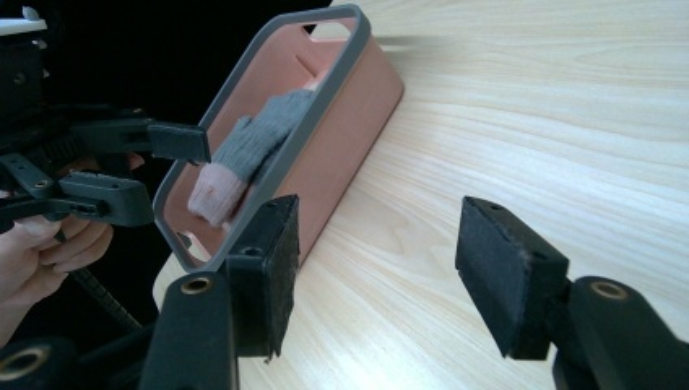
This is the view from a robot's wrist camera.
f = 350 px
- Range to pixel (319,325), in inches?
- The distance from the camera to pixel (319,325) is 11.6 inches.
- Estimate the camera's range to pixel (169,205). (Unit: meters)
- Measured from the camera, pixel (169,205) is 0.401 meters away.
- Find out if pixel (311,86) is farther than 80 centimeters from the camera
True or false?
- false
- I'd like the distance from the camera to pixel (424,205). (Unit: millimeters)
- The camera sees pixel (424,205) at a depth of 280 millimeters.
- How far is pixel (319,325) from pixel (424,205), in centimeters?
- The direct distance between pixel (319,325) and pixel (424,205) works out to 13.3 centimeters.
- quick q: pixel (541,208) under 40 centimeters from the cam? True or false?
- true
